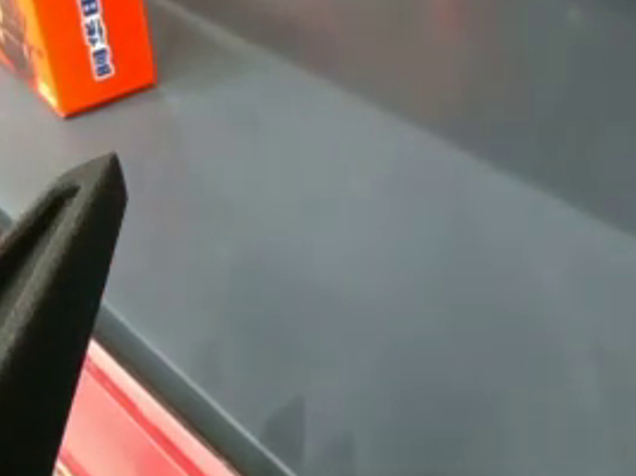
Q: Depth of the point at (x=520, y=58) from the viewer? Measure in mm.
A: ~341 millimeters
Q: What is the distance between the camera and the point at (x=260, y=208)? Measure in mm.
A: ~264 millimeters
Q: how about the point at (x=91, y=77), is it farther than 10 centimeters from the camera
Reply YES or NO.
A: YES
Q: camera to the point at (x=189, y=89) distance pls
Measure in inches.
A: ~12.8 inches
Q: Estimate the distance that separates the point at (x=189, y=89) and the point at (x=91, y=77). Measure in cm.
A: ~3.8 centimeters
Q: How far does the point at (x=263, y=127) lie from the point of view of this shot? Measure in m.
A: ~0.300 meters
